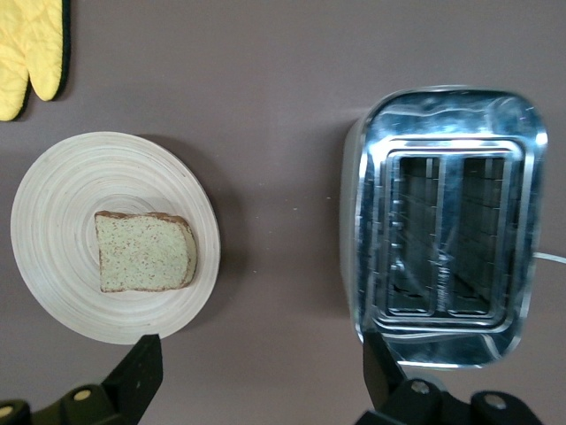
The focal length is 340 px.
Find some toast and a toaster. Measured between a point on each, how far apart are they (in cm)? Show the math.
Toast: at (141, 253), depth ≈ 47.7 cm
Toaster: at (442, 221), depth ≈ 28.8 cm
Gap across the image ≈ 33.7 cm
Depth gap = 47.7 - 28.8 = 18.9 cm
Distance = √(gap across the image² + depth gap²) = √(33.7² + 18.9²) = 38.6 cm
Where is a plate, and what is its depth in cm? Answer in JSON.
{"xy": [62, 275], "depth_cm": 50.2}
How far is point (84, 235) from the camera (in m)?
0.500
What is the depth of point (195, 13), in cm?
44.9
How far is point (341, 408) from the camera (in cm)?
52.3
